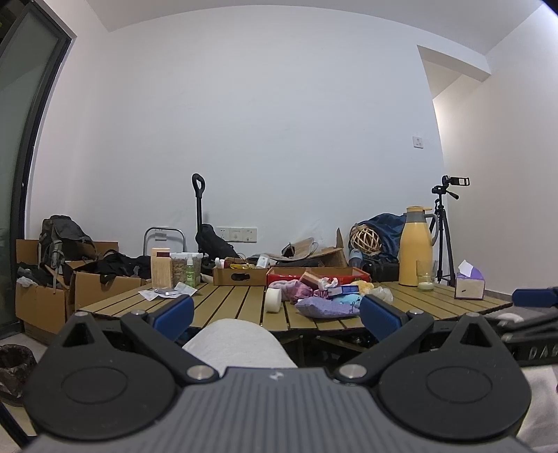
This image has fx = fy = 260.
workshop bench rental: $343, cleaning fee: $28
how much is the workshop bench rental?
the workshop bench rental is $343.

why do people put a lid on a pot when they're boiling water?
it keeps the heat in so the water boils faster.

Between pixel column 140, row 371 and the slatted wooden table located at column 226, row 300, what's the distance? [centimetres]
72.8

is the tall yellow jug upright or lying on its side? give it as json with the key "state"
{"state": "upright"}

What's the depth to the spot located at column 272, row 300? [centimetres]
61.3

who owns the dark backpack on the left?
can't tell from the photo

For this photo, is pixel column 350, row 212 or the spot located at column 326, row 307 closer to the camera?
spot located at column 326, row 307

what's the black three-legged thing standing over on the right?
it looks like a tripod.

Tell me if pixel column 209, row 23 is farther away than the slatted wooden table located at column 226, row 300. Answer yes or no.
yes

